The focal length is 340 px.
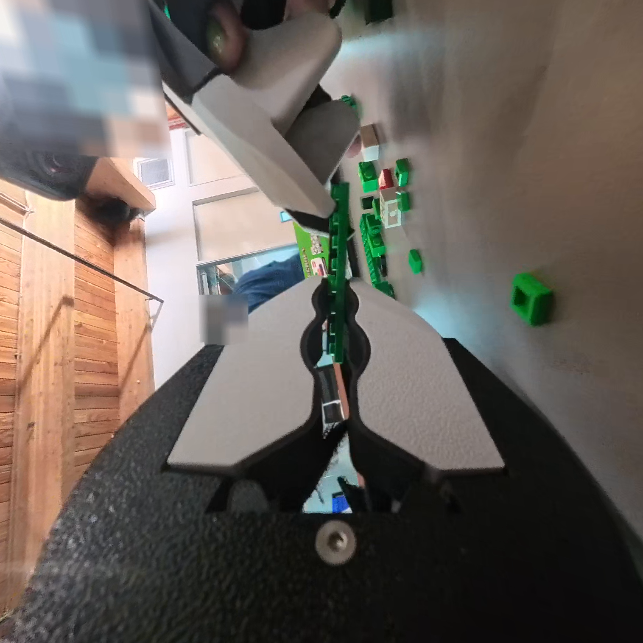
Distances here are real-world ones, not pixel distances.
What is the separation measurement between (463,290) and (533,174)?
1.98 inches

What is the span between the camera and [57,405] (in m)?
2.84

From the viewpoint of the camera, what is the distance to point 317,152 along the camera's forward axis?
0.521 feet

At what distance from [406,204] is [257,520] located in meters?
0.13

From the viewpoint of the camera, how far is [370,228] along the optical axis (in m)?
0.22

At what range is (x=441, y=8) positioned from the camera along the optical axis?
77mm

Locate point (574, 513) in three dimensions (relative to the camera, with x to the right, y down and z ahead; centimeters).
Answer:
(4.2, 3.2, 5.7)

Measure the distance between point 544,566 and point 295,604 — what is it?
0.04 metres

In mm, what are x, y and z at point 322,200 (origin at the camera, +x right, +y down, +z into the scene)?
(1, -41, 113)

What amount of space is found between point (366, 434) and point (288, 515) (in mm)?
23

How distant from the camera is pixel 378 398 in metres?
0.08

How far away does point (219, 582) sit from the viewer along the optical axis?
48 millimetres

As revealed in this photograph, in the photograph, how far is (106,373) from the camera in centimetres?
391.6

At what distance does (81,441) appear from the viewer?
11.227 feet

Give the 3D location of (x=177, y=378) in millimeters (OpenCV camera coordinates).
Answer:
(-34, 13, 83)

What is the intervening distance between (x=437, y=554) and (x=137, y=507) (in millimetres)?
48

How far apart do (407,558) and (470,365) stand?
5.0cm

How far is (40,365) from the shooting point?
292.1 cm
